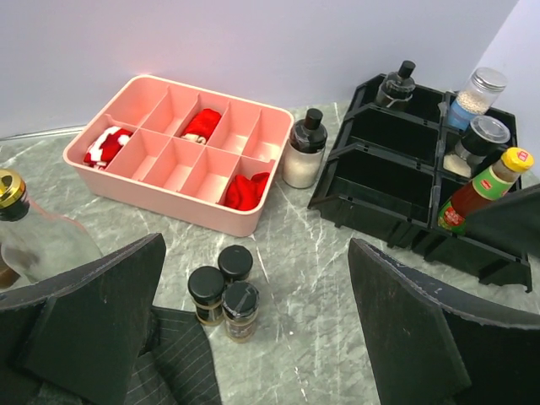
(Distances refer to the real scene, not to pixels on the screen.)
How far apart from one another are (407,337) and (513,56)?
0.856 metres

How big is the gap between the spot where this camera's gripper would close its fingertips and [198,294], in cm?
23.0

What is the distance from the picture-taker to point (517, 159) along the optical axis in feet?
1.289

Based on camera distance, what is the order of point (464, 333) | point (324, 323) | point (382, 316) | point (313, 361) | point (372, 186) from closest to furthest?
1. point (464, 333)
2. point (382, 316)
3. point (313, 361)
4. point (324, 323)
5. point (372, 186)

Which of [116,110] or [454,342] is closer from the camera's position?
[454,342]

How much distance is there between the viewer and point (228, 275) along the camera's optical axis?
0.372 m

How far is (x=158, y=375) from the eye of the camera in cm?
33.6

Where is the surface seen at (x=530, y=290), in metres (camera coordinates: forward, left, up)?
(0.478, -0.383, -0.126)

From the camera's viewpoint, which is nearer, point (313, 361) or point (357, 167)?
point (313, 361)

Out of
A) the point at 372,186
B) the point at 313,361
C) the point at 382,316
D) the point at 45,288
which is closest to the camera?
the point at 45,288

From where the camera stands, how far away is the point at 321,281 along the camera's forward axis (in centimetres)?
48.8

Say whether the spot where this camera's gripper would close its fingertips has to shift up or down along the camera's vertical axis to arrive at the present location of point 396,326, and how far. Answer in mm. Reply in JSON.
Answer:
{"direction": "down", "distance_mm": 17}

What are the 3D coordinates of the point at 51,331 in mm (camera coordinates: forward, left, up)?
(73, 48, -28)

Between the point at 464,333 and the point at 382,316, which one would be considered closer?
the point at 464,333

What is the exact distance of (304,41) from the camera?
0.619 m

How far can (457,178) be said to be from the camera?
52.4 cm

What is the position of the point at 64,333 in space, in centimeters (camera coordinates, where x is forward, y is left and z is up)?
(7.7, 4.8, -3.1)

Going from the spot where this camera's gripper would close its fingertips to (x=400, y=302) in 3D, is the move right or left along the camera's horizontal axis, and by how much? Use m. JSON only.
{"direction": "right", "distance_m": 0.042}

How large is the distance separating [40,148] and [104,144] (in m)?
0.165

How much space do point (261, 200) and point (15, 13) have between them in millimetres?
447

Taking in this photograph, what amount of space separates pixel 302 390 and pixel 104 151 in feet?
1.472

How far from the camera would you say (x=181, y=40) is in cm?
56.6

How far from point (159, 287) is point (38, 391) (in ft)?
1.339

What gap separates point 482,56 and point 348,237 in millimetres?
593

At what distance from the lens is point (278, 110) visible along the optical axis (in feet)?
1.904

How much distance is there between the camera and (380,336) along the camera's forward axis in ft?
0.347

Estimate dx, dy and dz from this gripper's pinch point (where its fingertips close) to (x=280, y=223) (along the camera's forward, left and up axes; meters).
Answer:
(0.393, -0.025, -0.013)
